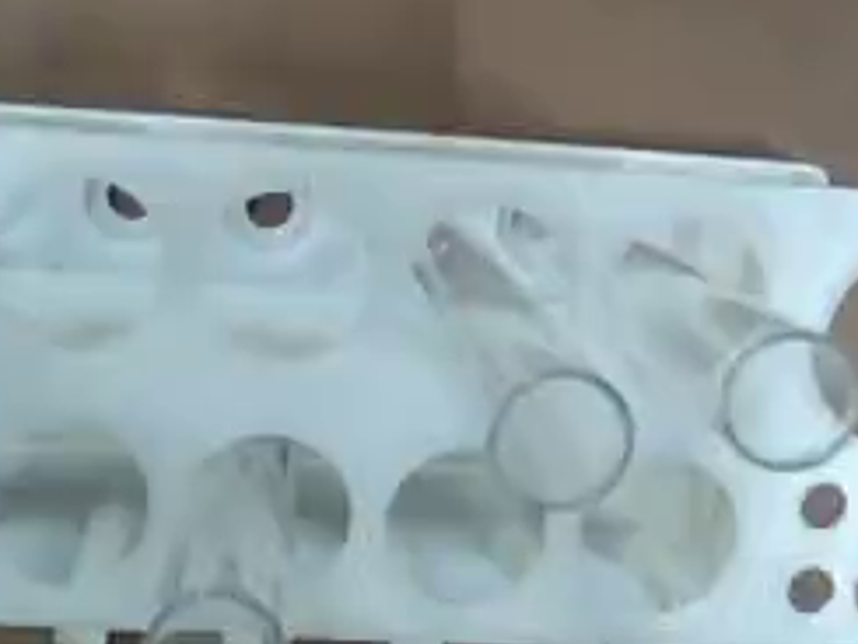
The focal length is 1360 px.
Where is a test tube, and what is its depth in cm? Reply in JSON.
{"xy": [558, 446], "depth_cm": 18.8}
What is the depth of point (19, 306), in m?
0.182
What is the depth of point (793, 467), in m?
0.188
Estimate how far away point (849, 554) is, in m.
0.191
